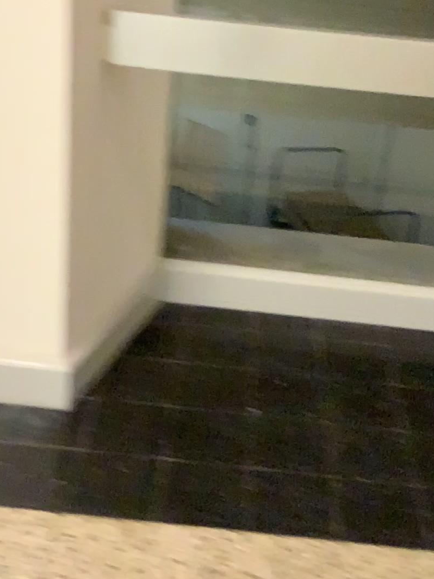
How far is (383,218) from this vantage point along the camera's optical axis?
9.45ft

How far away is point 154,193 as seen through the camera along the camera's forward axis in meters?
2.44

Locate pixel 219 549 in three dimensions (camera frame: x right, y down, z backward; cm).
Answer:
(1, 54, -185)

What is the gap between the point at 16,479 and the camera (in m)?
1.97

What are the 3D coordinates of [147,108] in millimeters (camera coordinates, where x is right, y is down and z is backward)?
(-181, -467, -2212)

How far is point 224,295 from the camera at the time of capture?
2655mm

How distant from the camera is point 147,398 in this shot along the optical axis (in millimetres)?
2278

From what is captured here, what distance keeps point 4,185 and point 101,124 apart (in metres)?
0.29

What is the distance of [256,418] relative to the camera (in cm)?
224

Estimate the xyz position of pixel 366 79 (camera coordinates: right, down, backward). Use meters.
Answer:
(0.34, -0.48, -1.94)

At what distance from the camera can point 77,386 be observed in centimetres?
222

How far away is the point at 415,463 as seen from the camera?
7.00 feet

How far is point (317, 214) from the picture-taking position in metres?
2.85

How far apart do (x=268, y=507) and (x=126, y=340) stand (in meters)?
0.70
